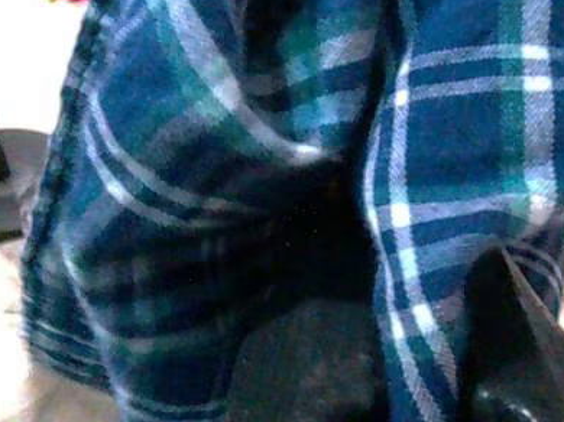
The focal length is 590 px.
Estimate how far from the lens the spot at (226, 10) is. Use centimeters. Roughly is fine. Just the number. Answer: 6
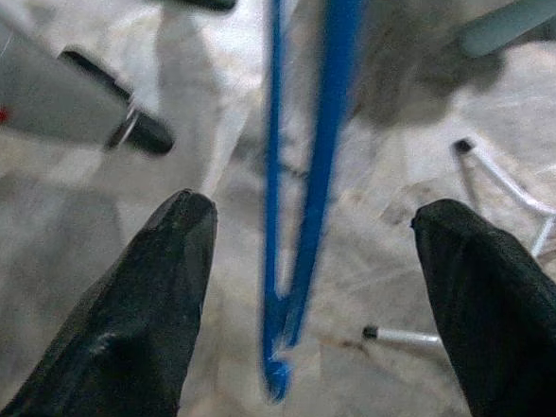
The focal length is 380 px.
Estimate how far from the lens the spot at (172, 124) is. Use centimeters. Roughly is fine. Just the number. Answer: 75
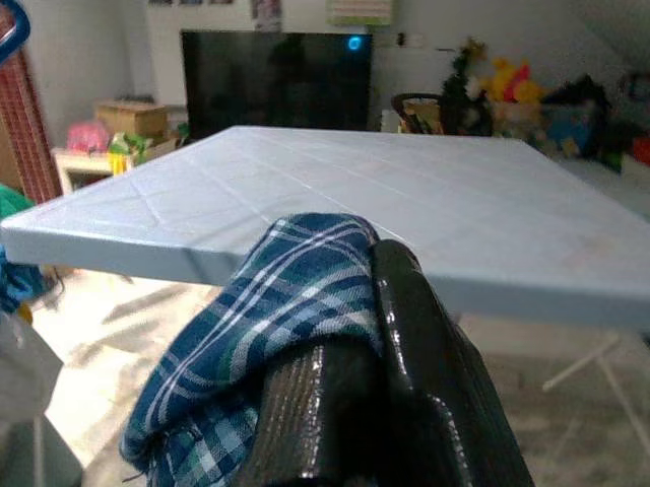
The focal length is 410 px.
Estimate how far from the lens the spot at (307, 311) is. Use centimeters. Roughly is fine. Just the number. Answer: 6
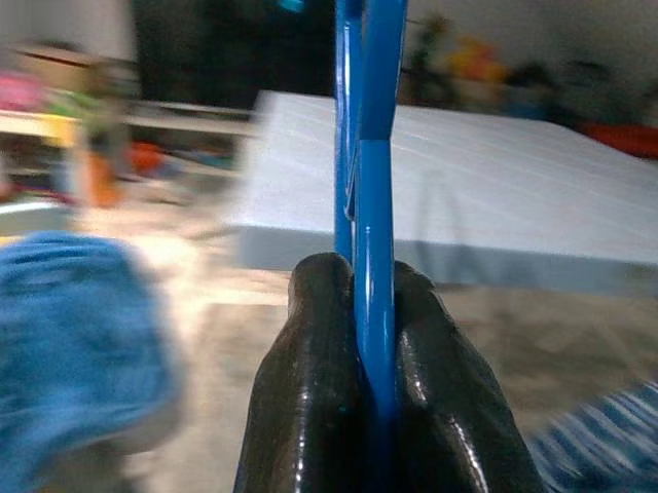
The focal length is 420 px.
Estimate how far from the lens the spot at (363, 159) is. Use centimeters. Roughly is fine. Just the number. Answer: 8
